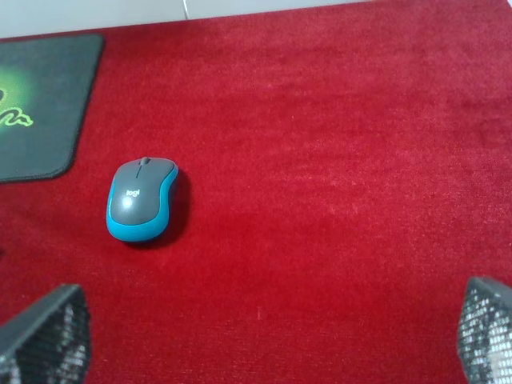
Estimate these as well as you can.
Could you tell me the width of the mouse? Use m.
0.054 m
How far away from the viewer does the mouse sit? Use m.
0.425 m
